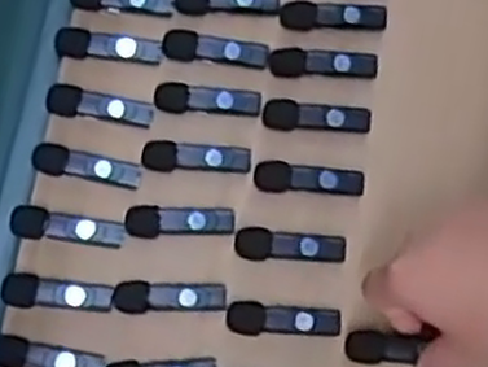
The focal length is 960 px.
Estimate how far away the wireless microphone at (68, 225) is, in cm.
57.2
